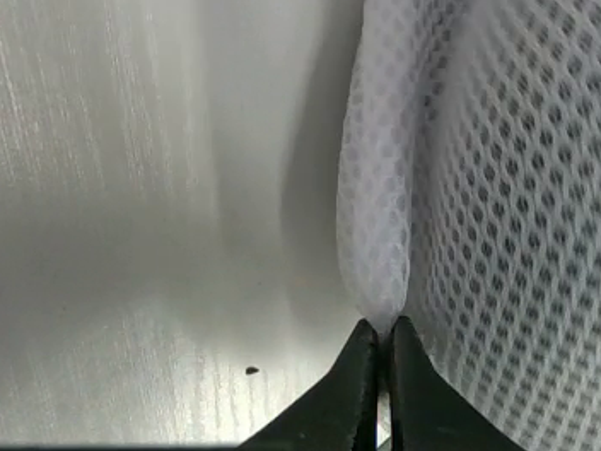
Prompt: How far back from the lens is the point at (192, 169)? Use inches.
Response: about 5.3 in

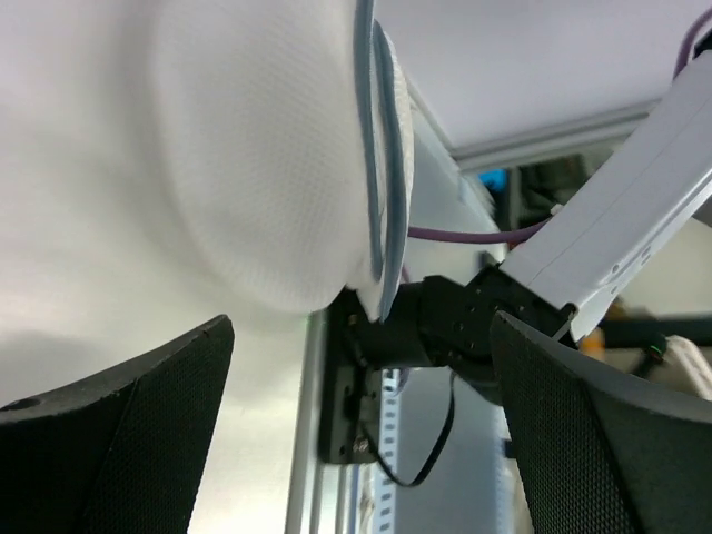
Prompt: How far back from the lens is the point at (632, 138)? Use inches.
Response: about 10.5 in

